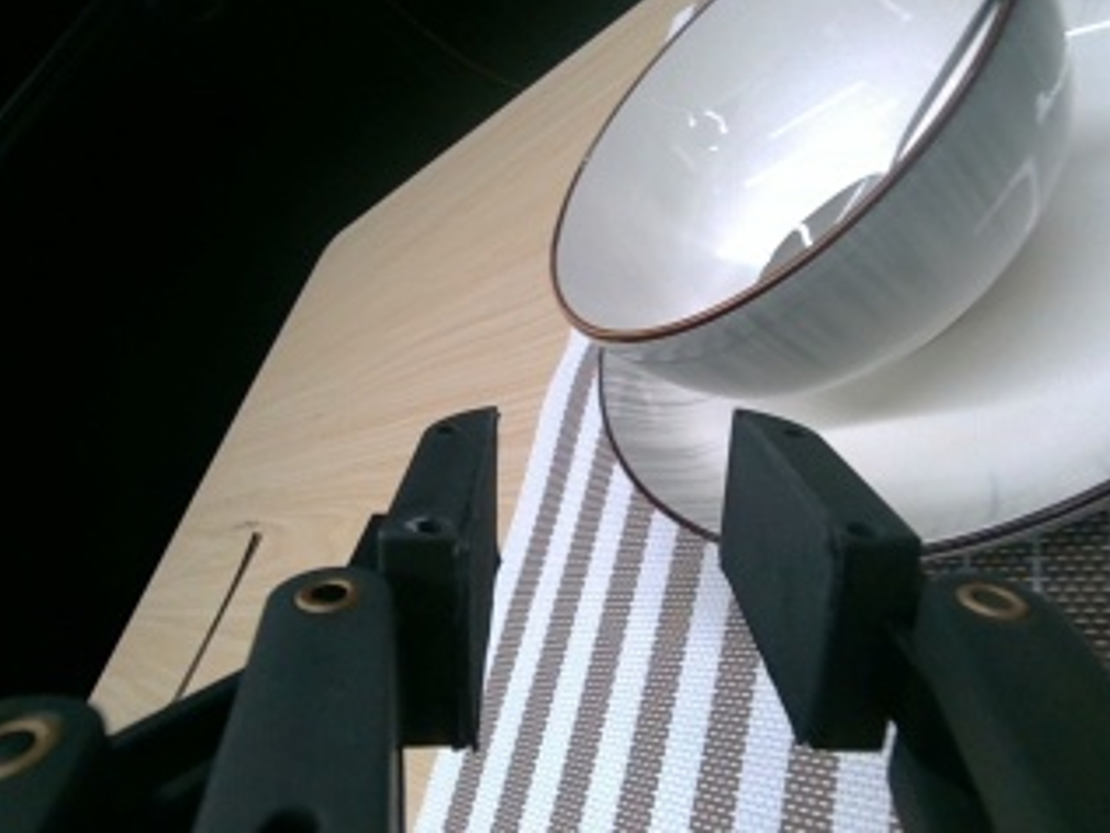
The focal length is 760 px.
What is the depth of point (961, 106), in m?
0.117
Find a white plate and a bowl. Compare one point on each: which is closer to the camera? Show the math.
White plate: pixel (1108, 362), depth: about 14.7 cm
Bowl: pixel (821, 173), depth: about 20.0 cm
Depths: 14.7 < 20.0
Answer: white plate
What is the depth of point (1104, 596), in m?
0.135
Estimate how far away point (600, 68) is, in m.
0.460
